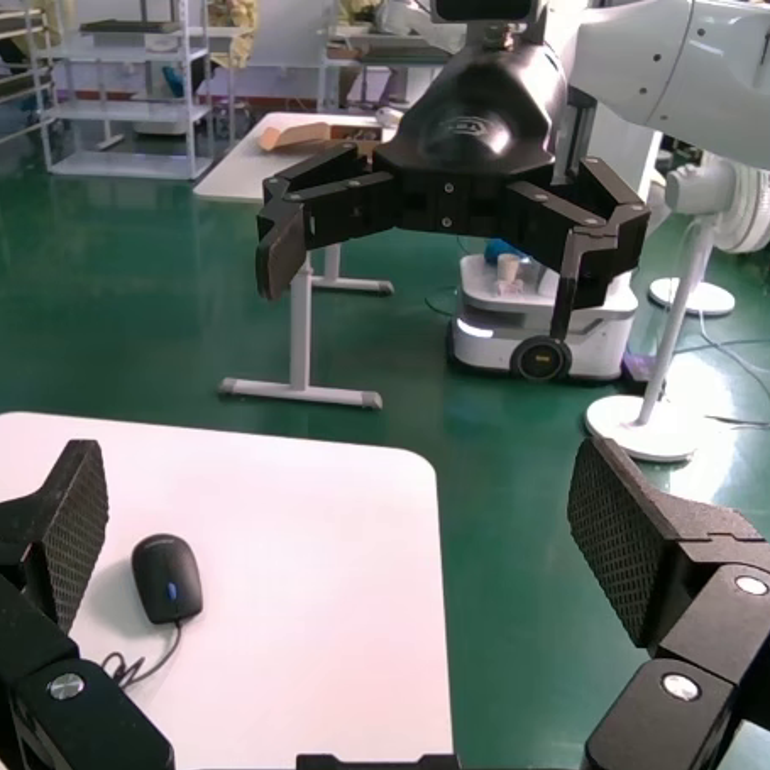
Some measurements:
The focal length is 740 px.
Prompt: is the black mouse near [161, 559] over 2 cm wide
Return a boolean.
Response: true

Prompt: distance from camera to the black mouse near [161, 559] in centimeters? Number only.
Response: 66.2

Prompt: Give the true size of the black mouse near [161, 559] along its longest axis. In centimeters, please. Number only.
Response: 8.1

